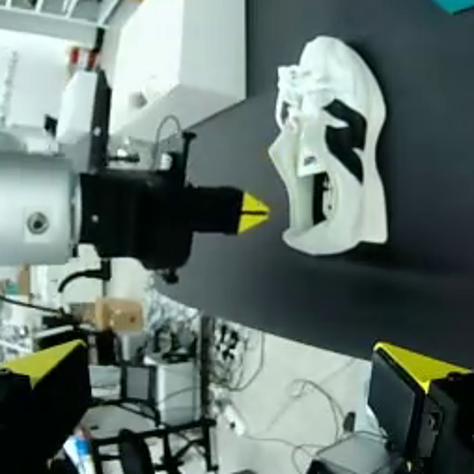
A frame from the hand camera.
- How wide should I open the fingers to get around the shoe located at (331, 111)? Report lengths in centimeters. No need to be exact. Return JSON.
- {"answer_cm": 13}
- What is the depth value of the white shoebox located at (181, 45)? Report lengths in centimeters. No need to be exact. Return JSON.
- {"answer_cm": 64}
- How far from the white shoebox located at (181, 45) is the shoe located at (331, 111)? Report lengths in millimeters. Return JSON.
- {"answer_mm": 335}
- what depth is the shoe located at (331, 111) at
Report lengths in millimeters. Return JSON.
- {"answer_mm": 435}
